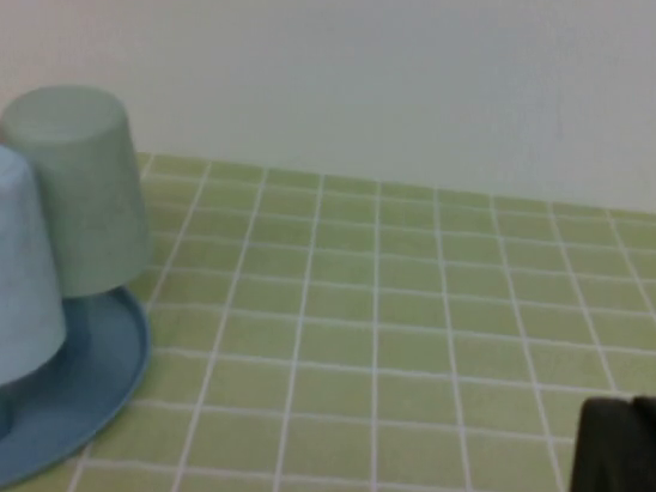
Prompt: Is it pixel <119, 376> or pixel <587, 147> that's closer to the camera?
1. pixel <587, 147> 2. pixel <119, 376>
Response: 2

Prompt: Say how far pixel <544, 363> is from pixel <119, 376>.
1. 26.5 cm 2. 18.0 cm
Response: 1

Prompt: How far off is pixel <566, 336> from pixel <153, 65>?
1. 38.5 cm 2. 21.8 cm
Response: 1

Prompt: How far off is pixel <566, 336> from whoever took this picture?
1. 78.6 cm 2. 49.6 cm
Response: 2

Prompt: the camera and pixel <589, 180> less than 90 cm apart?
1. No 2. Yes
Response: 2

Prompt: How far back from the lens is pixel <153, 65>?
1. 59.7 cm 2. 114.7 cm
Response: 1

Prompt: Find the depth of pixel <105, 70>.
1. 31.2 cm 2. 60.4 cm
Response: 2

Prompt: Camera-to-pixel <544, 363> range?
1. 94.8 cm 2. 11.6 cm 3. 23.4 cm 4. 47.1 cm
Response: 4

